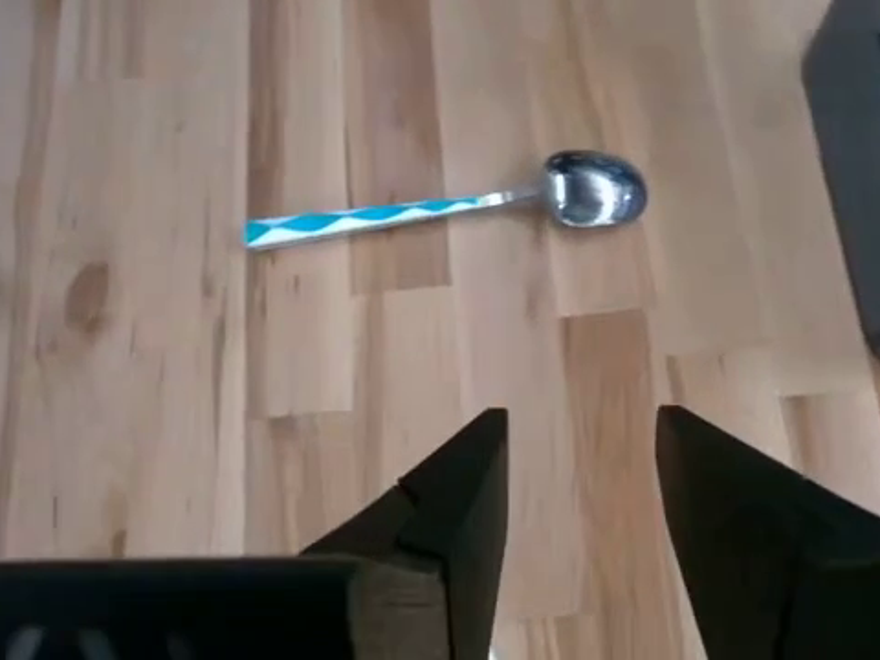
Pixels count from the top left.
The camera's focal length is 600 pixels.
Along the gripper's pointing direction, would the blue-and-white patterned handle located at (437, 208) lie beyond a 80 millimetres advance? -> yes
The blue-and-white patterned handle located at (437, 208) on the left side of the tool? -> yes
